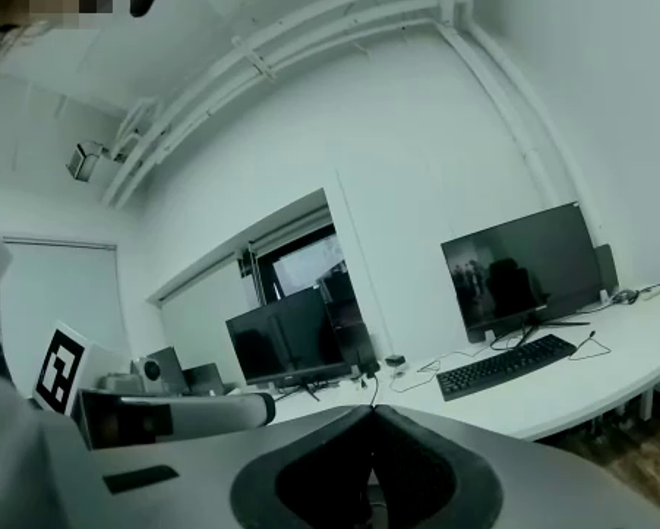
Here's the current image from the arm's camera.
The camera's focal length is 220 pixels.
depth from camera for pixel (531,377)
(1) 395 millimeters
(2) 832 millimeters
1
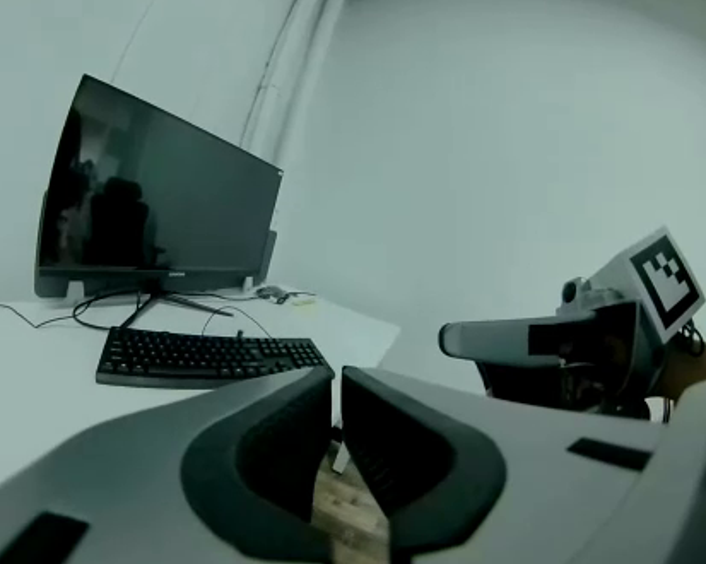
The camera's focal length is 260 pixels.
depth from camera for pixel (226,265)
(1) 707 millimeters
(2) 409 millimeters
1
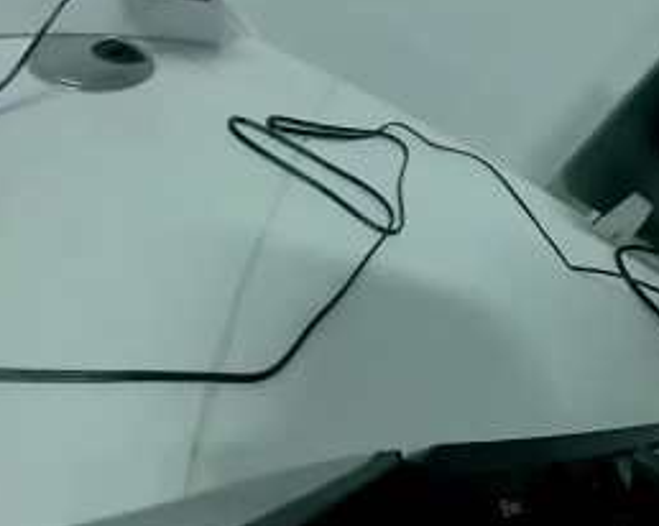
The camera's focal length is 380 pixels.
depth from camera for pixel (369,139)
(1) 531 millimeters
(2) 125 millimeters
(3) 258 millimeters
3
